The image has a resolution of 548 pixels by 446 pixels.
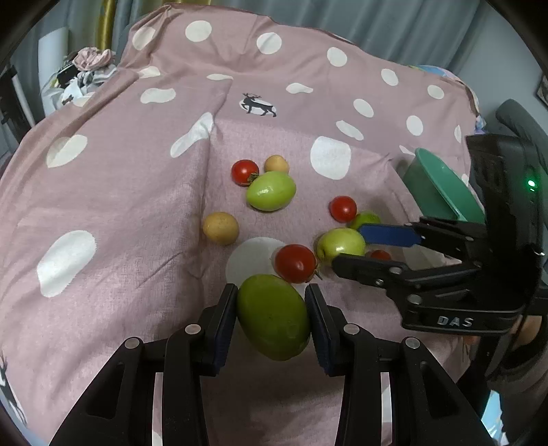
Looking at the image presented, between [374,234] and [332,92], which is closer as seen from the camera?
[374,234]

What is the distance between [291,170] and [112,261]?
0.699ft

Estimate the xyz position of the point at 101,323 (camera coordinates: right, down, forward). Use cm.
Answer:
(-11.0, 5.7, 9.4)

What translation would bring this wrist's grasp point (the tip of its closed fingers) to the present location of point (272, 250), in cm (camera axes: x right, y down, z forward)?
(0.0, -2.1, 4.8)

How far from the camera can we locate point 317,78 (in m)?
0.451

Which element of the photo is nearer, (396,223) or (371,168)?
(396,223)

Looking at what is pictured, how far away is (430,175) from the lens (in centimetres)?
21.5

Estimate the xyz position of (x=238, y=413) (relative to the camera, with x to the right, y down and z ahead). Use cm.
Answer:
(-2.0, 10.4, 8.8)

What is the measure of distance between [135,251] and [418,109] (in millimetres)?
800

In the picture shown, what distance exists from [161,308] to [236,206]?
12.0cm

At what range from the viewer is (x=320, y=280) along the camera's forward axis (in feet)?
0.576

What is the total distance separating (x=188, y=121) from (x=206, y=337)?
0.285 meters

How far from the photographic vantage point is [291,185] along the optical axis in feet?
0.629

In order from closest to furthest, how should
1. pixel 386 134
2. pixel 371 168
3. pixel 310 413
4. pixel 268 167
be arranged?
1. pixel 310 413
2. pixel 268 167
3. pixel 371 168
4. pixel 386 134

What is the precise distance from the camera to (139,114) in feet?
0.777

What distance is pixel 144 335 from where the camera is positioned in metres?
0.092

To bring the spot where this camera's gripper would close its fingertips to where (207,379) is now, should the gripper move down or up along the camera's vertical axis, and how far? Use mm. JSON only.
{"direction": "down", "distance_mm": 53}

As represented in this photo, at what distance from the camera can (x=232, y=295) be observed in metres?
0.105

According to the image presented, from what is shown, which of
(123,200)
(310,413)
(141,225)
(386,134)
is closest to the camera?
(310,413)

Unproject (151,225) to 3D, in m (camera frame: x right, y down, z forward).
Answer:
(-0.087, -0.006, 0.135)

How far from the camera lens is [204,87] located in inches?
12.90

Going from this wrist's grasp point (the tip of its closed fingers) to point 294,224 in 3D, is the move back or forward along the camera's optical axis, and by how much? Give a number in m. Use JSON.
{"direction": "forward", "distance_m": 0.072}

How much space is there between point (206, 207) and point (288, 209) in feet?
0.269

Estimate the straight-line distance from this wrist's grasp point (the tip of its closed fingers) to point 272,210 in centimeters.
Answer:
8.3

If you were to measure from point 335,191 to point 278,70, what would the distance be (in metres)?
0.422

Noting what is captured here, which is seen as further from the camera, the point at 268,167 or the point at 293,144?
the point at 293,144

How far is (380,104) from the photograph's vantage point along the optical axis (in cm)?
49.0
